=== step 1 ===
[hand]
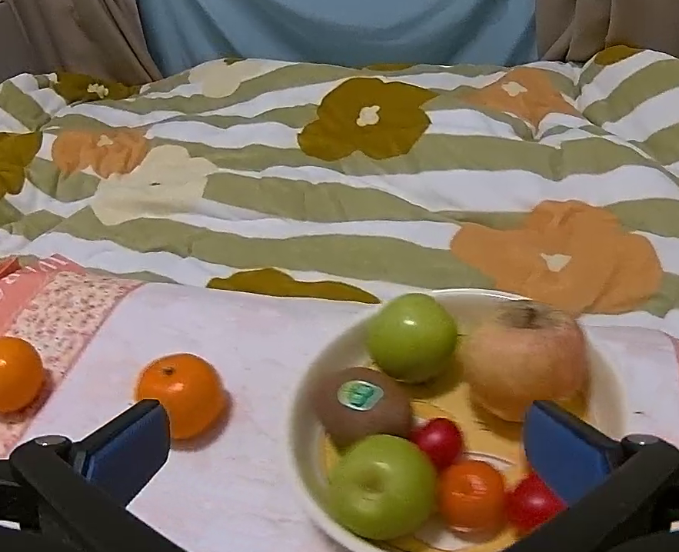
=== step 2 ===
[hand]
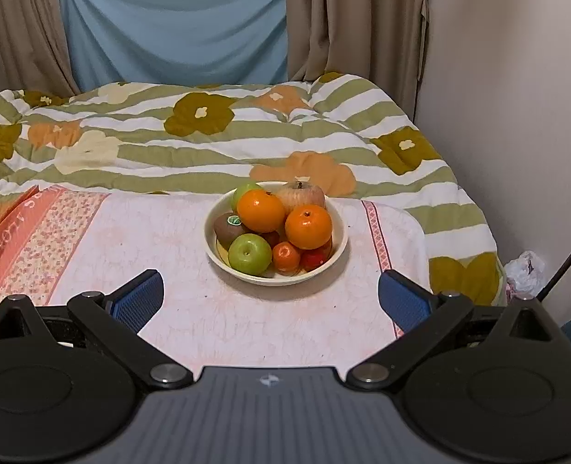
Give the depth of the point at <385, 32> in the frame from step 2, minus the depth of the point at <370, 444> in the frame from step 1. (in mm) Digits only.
1016
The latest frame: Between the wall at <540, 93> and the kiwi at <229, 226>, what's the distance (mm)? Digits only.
898
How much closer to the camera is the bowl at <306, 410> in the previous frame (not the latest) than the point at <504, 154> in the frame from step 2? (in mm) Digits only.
584
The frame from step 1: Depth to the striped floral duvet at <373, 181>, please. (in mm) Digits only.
899
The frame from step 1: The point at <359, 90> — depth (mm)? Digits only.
1079
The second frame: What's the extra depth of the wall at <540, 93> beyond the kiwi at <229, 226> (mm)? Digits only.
250
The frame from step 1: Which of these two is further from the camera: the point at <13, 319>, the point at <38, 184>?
point at <38, 184>
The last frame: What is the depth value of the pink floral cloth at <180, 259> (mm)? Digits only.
460
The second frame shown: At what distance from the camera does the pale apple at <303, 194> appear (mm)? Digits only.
464
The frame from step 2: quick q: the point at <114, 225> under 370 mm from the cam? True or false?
false
